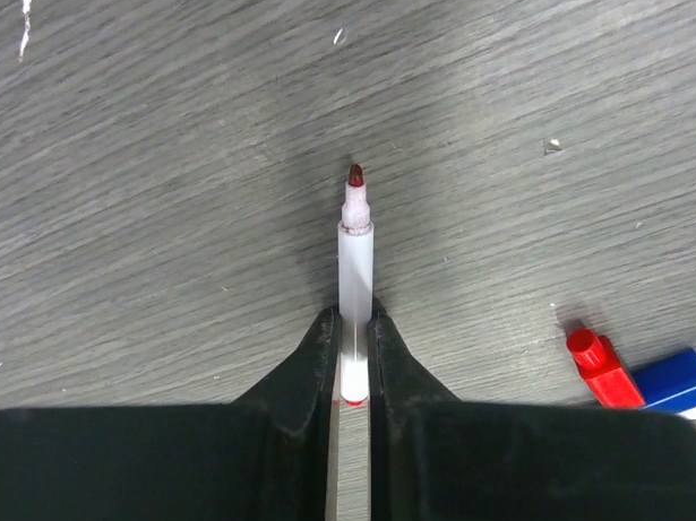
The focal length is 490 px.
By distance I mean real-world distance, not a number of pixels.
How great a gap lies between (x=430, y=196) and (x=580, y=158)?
3.5 cm

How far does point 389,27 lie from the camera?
97 millimetres

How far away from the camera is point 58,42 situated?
101mm

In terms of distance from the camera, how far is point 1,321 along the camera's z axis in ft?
0.508

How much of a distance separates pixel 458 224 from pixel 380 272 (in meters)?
0.026

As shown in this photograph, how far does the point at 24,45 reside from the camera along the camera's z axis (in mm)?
102

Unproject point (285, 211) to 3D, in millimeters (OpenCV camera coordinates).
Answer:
(-16, -12, 125)

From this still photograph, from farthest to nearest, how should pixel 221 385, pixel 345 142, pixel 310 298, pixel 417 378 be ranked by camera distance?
pixel 221 385 → pixel 310 298 → pixel 345 142 → pixel 417 378

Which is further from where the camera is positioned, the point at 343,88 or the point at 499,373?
the point at 499,373

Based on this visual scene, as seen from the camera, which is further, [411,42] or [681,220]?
[681,220]

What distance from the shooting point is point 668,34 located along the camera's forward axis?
95 mm

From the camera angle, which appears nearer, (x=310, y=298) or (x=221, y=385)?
(x=310, y=298)

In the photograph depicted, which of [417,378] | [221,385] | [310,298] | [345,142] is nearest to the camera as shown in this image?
[417,378]

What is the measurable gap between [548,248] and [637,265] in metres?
0.027

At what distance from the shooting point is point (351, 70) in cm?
10.2

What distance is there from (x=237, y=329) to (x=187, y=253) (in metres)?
0.031

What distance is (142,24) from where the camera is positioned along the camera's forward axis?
0.322 ft

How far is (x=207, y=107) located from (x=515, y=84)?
0.067 meters

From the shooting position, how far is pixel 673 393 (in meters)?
0.149

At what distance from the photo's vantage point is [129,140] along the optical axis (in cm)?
11.4

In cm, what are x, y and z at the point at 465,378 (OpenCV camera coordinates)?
(4.0, 4.0, 16.5)

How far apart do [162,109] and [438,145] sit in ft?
0.204

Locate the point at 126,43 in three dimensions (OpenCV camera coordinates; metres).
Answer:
(-0.045, -0.044, 0.101)
